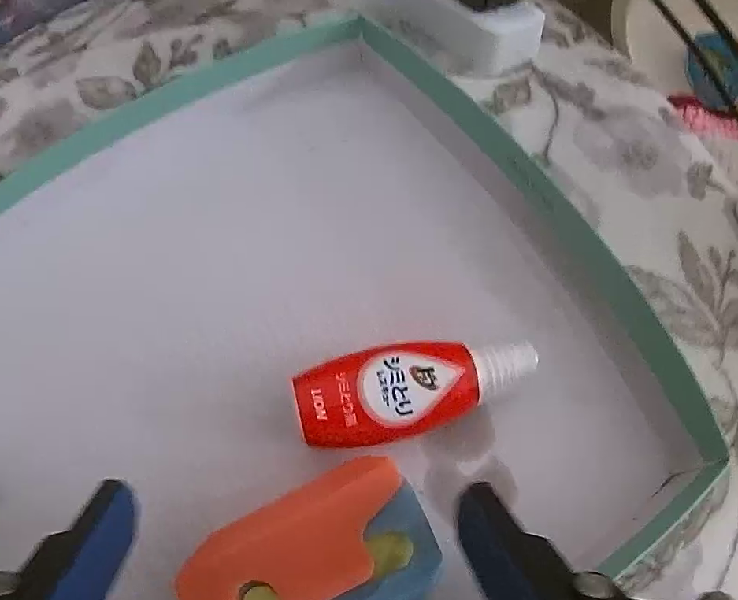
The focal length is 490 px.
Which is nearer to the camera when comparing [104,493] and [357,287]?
[104,493]

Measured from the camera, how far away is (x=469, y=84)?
0.22m

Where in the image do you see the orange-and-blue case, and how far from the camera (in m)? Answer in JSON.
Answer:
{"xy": [311, 575], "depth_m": 0.107}

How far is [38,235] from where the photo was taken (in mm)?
178

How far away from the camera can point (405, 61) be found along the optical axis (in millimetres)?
193

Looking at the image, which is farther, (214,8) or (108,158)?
(214,8)

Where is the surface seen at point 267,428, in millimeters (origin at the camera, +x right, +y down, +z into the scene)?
(-31, 40, 145)

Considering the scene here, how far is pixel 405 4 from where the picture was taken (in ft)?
0.78

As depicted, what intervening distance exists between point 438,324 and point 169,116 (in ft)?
0.47

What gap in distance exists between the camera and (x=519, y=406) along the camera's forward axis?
0.15 m

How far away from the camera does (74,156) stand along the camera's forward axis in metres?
0.17

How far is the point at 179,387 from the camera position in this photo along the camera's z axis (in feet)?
0.49

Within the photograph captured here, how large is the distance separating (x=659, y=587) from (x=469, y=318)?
0.12m

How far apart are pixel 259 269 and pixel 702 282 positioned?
0.614 ft

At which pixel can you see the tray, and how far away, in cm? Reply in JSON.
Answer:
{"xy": [94, 130], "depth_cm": 17.2}

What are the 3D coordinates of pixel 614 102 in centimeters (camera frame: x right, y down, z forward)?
(13.6, -10.9, 22.4)

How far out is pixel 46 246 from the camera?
175 mm

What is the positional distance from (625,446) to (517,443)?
0.136 feet

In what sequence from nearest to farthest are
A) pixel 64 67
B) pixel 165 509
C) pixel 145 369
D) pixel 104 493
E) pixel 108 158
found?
1. pixel 104 493
2. pixel 165 509
3. pixel 145 369
4. pixel 108 158
5. pixel 64 67
